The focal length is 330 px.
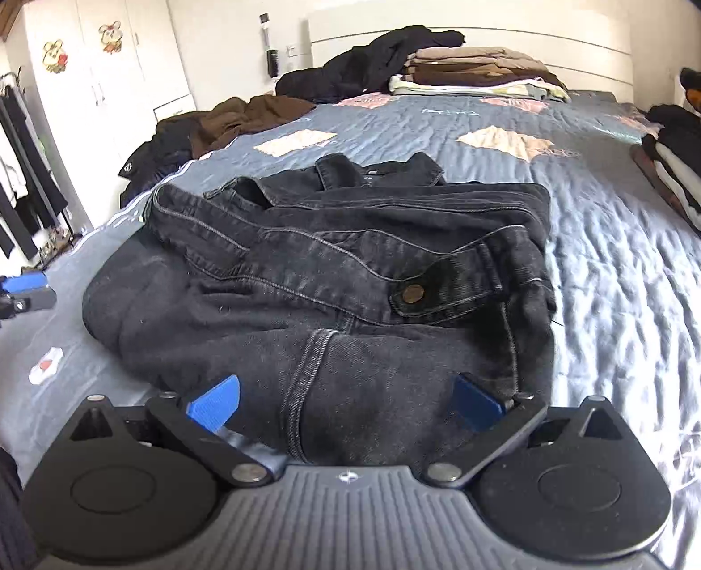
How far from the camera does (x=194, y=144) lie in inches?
43.16

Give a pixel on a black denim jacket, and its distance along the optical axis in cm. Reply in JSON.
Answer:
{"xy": [350, 282], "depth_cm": 25.8}

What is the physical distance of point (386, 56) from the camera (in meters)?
1.07

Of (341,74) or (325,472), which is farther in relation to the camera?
(341,74)

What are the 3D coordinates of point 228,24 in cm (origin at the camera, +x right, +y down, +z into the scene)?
(-78.7, -171.4, 156.8)

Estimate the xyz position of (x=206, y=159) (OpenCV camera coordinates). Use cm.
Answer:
(-40.9, -36.1, 84.3)

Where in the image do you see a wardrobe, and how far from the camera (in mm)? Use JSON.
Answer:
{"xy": [104, 72], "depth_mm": 1297}

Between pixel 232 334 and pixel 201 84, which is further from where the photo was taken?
pixel 201 84

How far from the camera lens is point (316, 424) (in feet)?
0.56

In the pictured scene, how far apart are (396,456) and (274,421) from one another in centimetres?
7.2

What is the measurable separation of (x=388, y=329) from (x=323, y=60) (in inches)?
70.48

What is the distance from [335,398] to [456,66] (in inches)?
50.40

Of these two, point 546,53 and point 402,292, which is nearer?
point 402,292

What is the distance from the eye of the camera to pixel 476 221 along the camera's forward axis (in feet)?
0.98

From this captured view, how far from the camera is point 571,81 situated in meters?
1.08

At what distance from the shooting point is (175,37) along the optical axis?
167.4 cm

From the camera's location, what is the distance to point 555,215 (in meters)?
0.38

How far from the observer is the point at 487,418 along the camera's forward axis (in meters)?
0.09

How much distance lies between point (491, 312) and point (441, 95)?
113.4cm

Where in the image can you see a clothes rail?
(15, 175)
